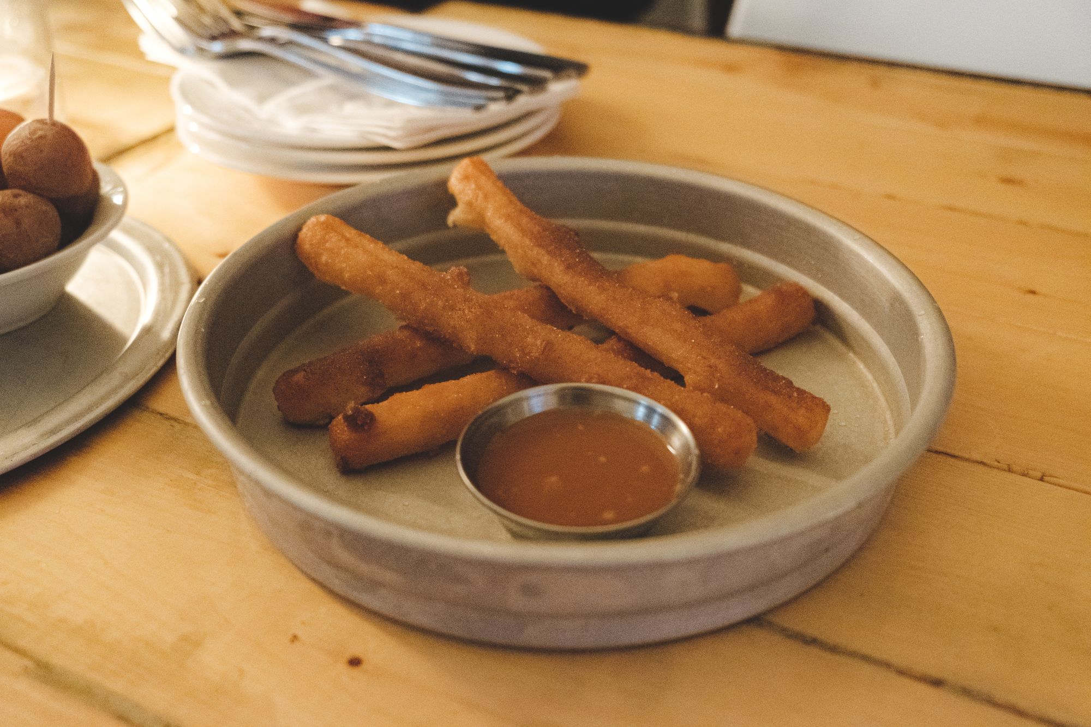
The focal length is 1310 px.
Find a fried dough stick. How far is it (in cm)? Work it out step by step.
Location: (486, 388)
Endpoints: (329, 443), (810, 302)
Span in pixels = √((810 − 329)² + (443 − 302)²) = 501 px
Actual span ≈ 14.1 cm
Depth = focal length × actual span / span in pixels = 1310 × 14.1 / 501 = 36.9 cm
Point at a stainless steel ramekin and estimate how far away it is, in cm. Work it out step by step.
Location: (577, 401)
Endpoints: (455, 449), (699, 453)
Span in pixels = √((699 − 455)² + (453 − 449)²) = 244 px
Actual span ≈ 6.6 cm
Depth = focal length × actual span / span in pixels = 1310 × 6.6 / 244 = 35.4 cm
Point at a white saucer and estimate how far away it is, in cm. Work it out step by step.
Location: (349, 172)
Endpoints: (192, 152), (558, 119)
Span in pixels = √((558 − 192)² + (152 − 119)²) = 367 px
Actual span ≈ 13.8 cm
Depth = focal length × actual span / span in pixels = 1310 × 13.8 / 367 = 49.3 cm
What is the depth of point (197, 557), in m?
0.34
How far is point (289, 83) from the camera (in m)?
0.53
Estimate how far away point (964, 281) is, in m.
0.46
